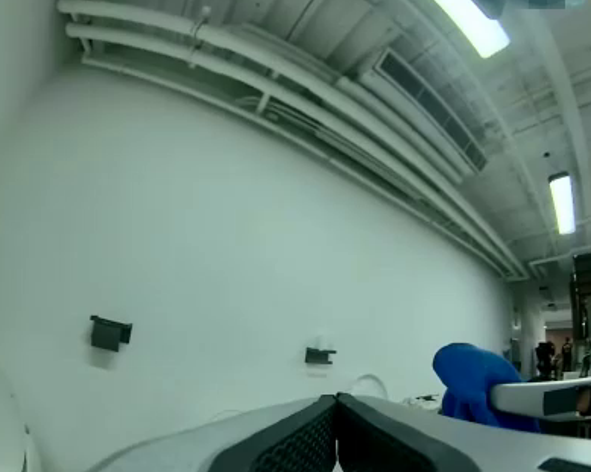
Tell me whether pixel (x=518, y=314) is closer to the camera than pixel (x=195, y=201). Answer yes or no.

No

I'd like the distance from the camera to pixel (x=389, y=361). Measure in meters.

1.50 meters, roughly.

Distance from camera: which is greater, pixel (x=429, y=305) or pixel (x=137, y=191)?

My answer is pixel (x=429, y=305).

